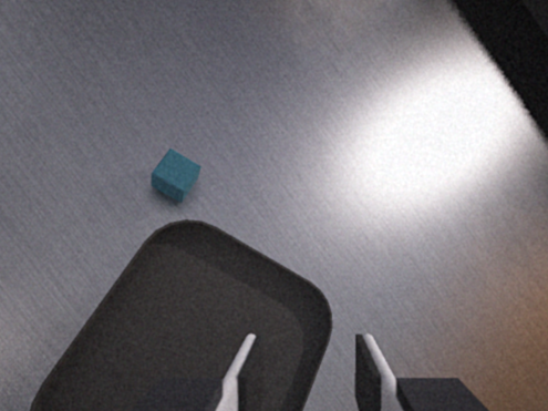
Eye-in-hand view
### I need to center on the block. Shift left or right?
Left.

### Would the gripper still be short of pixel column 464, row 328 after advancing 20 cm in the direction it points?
Yes.

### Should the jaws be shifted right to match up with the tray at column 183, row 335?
No.

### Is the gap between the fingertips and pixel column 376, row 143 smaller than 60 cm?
Yes.

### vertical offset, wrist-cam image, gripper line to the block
9.2 cm up.

